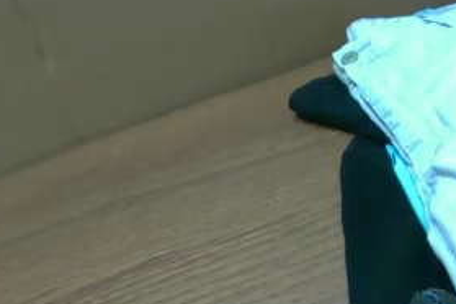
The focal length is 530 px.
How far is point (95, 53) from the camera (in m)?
0.610
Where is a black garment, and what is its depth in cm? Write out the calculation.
Position in the image: (322, 103)
Edge pixels: (335, 128), (346, 89)
Apparent size = √((346 - 335)² + (128 - 89)²) = 41 px
Real size ≈ 3.9 cm
Depth = focal length × real size / apparent size = 530 × 3.9 / 41 = 50.4 cm
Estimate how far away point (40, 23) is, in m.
0.589
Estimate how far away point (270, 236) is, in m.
0.386
